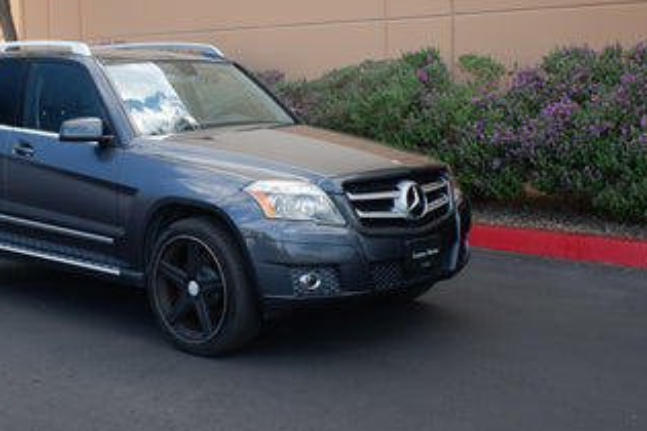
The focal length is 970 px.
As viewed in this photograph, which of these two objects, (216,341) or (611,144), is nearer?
(216,341)

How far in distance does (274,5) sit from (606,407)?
9.78 metres

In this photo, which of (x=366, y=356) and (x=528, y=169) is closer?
(x=366, y=356)

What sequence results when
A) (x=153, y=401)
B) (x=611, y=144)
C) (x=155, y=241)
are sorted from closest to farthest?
(x=153, y=401)
(x=155, y=241)
(x=611, y=144)

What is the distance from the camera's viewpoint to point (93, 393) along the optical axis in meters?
4.88

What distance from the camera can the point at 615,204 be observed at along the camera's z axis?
27.3ft

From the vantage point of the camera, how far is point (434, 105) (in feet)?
31.8

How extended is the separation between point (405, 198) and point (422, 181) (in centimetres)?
30

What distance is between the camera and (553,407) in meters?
4.78

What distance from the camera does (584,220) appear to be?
9219 mm

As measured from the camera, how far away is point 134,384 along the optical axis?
16.5ft

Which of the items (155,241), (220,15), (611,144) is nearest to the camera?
(155,241)

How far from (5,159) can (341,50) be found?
7.01 m

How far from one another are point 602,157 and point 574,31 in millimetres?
2889

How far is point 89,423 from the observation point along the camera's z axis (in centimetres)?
446

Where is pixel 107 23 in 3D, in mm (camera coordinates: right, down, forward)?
(-3635, -3240, 16006)

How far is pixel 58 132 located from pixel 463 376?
3.11m

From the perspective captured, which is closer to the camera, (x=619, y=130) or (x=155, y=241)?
(x=155, y=241)

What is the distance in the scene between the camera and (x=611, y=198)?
8.37 m

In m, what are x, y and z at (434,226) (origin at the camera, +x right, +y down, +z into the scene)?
(0.64, 0.06, 5.72)

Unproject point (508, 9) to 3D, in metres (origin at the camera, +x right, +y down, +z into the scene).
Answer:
(2.12, -2.38, 11.30)

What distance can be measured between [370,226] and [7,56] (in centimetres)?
322

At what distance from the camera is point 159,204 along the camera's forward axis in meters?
5.59
